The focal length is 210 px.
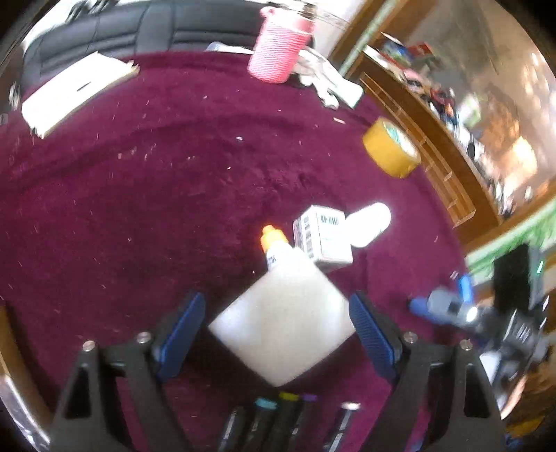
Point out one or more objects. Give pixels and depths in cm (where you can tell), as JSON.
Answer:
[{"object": "white glue bottle", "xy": [278, 252]}, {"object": "orange cap", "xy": [273, 236], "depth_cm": 16.3}, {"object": "yellow tape roll", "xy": [391, 148], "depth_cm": 29.6}, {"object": "notepad", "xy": [76, 92]}, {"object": "white pill bottle", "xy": [368, 224], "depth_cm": 19.3}, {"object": "wooden shelf", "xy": [434, 146], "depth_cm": 72.6}]

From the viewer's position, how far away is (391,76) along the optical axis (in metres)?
0.791

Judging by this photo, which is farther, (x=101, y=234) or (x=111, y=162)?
(x=111, y=162)

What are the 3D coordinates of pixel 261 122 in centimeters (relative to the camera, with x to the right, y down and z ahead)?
(-2.0, -14.3, 24.9)

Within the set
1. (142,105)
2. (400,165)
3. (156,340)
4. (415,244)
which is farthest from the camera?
(400,165)

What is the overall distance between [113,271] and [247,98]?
0.918ft

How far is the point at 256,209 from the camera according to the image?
19.0cm

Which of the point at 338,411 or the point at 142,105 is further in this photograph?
the point at 142,105

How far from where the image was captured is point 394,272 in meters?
0.226

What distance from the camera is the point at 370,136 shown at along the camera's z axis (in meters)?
0.322

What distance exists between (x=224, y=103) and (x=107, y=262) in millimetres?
238

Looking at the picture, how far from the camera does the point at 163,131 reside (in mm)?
187

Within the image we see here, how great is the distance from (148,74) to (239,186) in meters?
0.274

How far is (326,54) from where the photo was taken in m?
1.165

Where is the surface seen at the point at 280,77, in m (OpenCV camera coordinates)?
(0.005, -0.286, 0.314)

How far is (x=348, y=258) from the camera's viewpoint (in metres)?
0.162

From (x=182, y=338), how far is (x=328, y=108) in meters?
0.410

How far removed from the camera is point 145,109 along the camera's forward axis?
191mm
